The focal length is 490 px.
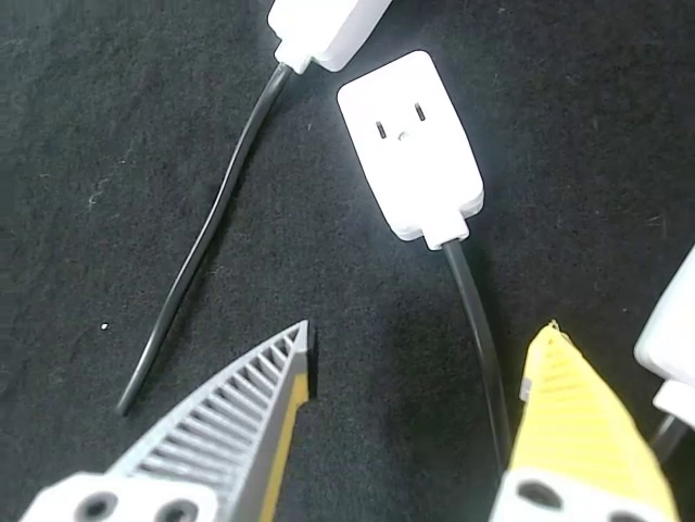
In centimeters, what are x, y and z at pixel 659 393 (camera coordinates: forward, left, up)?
(11.6, -7.6, -3.2)

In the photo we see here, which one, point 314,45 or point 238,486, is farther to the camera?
point 314,45

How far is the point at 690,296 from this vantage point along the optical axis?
0.114 meters

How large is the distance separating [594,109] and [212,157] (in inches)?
5.06

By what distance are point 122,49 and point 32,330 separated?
12.0 centimetres

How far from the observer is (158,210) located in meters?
0.186

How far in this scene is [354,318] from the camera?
155mm

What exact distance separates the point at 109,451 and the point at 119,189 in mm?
96

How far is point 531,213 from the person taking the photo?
5.75 inches

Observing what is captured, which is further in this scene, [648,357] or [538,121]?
[538,121]

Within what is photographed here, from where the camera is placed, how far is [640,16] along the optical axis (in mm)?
149

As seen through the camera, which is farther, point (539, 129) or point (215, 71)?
point (215, 71)

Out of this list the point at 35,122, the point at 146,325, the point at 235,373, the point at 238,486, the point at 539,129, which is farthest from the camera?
the point at 35,122

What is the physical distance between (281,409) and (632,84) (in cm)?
13.5

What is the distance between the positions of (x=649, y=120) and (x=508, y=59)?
0.045 meters

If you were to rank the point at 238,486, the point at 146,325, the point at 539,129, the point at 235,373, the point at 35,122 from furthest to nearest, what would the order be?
1. the point at 35,122
2. the point at 146,325
3. the point at 539,129
4. the point at 235,373
5. the point at 238,486

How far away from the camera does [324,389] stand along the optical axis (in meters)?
0.153

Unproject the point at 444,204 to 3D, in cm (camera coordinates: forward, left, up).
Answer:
(13.5, -3.0, 1.4)

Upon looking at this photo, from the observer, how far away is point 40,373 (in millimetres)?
186

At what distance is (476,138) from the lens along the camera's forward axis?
0.511ft

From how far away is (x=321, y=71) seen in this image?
0.582 ft

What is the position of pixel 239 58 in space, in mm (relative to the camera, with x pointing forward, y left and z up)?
(191, 37, 76)

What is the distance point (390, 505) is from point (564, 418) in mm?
75
